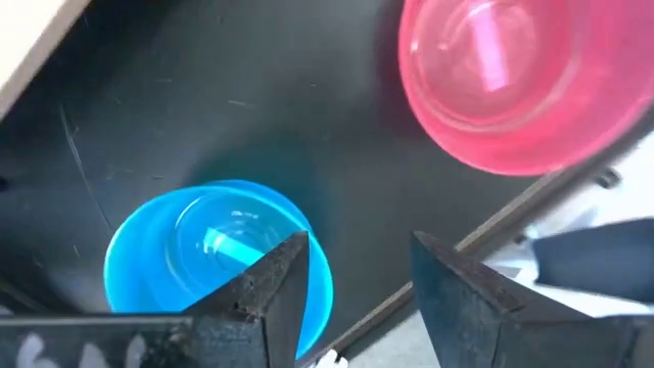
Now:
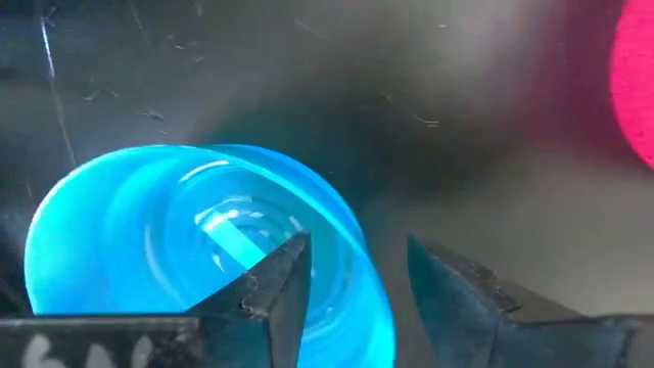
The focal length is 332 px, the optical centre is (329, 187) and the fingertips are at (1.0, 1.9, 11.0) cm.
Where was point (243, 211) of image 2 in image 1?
[232, 224]
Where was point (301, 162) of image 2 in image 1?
[264, 185]
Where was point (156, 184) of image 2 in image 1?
[169, 219]
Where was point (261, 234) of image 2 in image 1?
[250, 239]
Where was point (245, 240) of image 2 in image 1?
[240, 245]
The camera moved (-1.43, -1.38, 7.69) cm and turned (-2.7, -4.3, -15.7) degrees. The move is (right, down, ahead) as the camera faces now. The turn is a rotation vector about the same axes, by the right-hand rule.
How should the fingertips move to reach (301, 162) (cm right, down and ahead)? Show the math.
In image 1: (264, 185)
Lens distortion: small
With the camera's turn undone = (264, 185) rotated by (2.7, 4.3, 15.7) degrees = (294, 156)
Parallax in x = 294 - 301 = -7 px, too small to triangulate
Depth: about 13.1 cm
Right of the camera = (x - centre x) * depth / focal length = (301 - 329) * 13.1 / 332 = -1.1 cm
Down from the camera = (y - centre y) * depth / focal length = (162 - 187) * 13.1 / 332 = -1.0 cm
From the fingertips = (right, down, depth) - fingertips = (-1.1, -1.0, 13.1) - (1.0, 1.9, 11.0) = (-2.1, -2.9, 2.1) cm
Between the fingers? no
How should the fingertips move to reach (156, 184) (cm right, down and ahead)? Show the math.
In image 1: (169, 219)
Lens distortion: small
With the camera's turn undone = (169, 219) rotated by (2.7, 4.3, 15.7) degrees = (198, 163)
Parallax in x = 198 - 156 = 42 px
Pixels from centre = 198 - 329 = -131 px
Depth = (focal length * move right - pixels from centre * move ahead) / parallax = (332 * (-1.43) - (-131) * 7.69) / 42 = (-474.76 - (-1007.39)) / 42 = 532.63 / 42 = 12.7 cm
Right of the camera = (x - centre x) * depth / focal length = (156 - 329) * 12.7 / 332 = -6.6 cm
Down from the camera = (y - centre y) * depth / focal length = (184 - 187) * 12.7 / 332 = -0.1 cm
From the fingertips = (right, down, depth) - fingertips = (-6.6, -0.1, 12.7) - (1.0, 1.9, 11.0) = (-7.6, -2.0, 1.7) cm
Between the fingers? no
